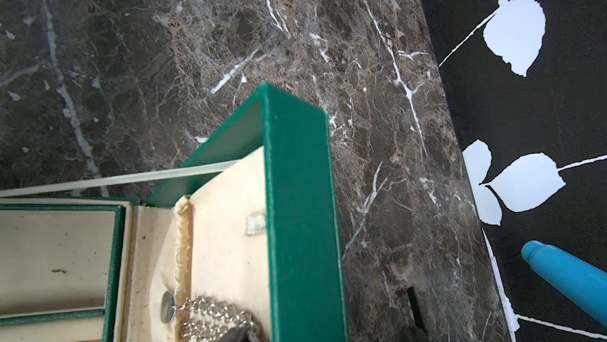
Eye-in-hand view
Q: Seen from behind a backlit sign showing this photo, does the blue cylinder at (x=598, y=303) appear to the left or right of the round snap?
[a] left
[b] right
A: a
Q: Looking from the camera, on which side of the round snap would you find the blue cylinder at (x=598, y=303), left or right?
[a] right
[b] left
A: a
